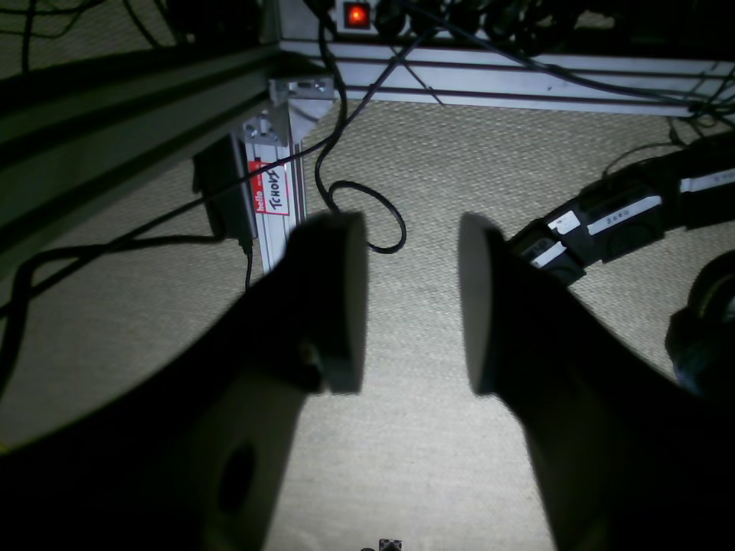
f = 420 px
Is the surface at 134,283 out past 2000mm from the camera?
No
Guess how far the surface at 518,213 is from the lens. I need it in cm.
~63.2cm
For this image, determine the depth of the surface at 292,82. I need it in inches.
~19.5in
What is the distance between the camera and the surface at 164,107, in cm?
~28.7cm
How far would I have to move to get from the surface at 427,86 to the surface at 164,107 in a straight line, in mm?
~324mm
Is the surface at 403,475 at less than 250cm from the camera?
Yes
